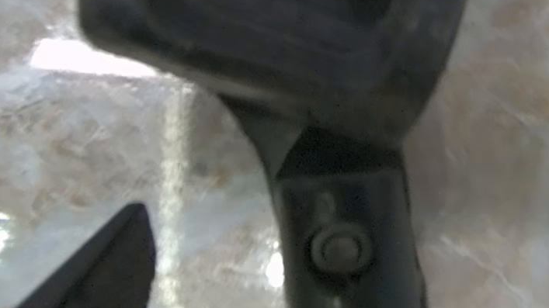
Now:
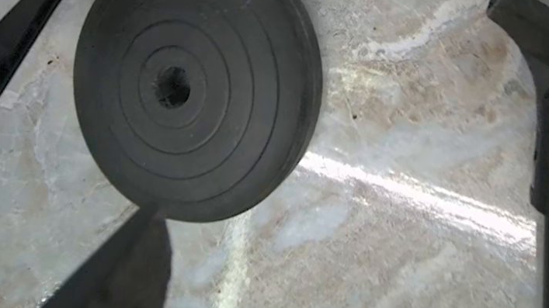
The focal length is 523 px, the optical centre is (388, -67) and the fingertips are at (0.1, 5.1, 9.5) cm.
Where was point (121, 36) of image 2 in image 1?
out of view
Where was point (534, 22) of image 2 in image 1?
[204, 51]
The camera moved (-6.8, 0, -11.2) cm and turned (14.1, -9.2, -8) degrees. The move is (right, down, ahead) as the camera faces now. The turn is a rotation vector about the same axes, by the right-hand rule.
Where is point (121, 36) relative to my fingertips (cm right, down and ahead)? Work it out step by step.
Match in image 1: out of view, so can't triangulate
Estimated depth ~ 22.3 cm
Right of the camera ~ -11.3 cm
Down from the camera ~ 4.1 cm
From the fingertips = (right, down, depth) - fingertips = (-11.3, 4.1, 22.3) - (0.1, 5.1, 9.5) = (-11.4, -1.0, 12.8) cm
Between the fingers? no
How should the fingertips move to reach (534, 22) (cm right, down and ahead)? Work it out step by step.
Match in image 1: (204, 51)
Lens distortion: small
Without the rotation = (204, 51) rotated by (-14.1, 9.2, 8) degrees = (259, 165)
Parallax in x = 259 - 534 = -275 px
Pixels from centre = 259 - 388 = -129 px
Depth = (focal length * move right - pixels from centre * move ahead) / parallax = (523 * (-6.8) - (-129) * (-11.2)) / (-275) = (-3556.4 - 1444.8) / (-275) = -5001.2 / (-275) = 18.2 cm
Right of the camera ~ 5.1 cm
Down from the camera ~ 2.9 cm
From the fingertips = (right, down, depth) - fingertips = (5.1, 2.9, 18.2) - (0.1, 5.1, 9.5) = (5.0, -2.2, 8.7) cm
Between the fingers? no
